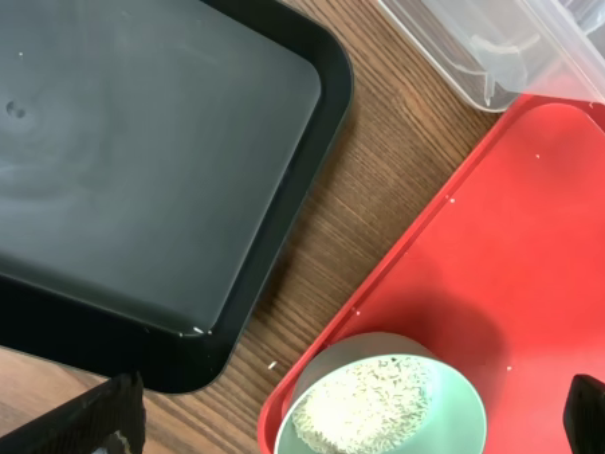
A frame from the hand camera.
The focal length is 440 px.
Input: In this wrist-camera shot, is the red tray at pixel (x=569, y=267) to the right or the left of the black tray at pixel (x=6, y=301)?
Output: Right
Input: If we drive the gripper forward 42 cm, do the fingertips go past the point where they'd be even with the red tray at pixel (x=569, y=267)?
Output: Yes
